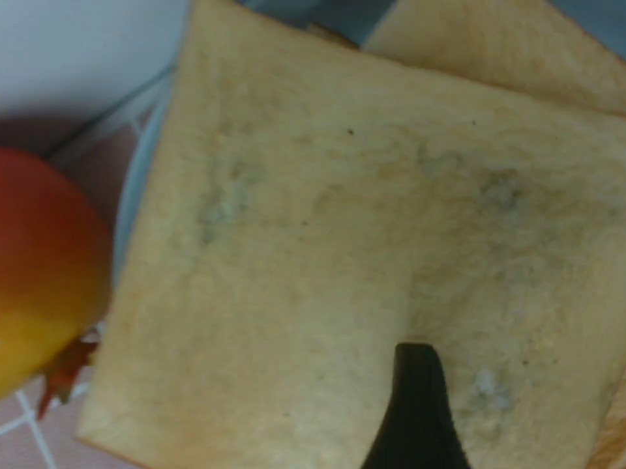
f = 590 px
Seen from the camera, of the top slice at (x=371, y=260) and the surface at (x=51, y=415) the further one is the surface at (x=51, y=415).
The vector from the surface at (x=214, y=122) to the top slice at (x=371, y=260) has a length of 4.5 cm.
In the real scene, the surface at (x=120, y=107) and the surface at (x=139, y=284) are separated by 10.8 cm, point to point.
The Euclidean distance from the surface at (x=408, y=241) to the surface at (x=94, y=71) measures 12.8 cm.
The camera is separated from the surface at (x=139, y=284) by 13.5 cm.
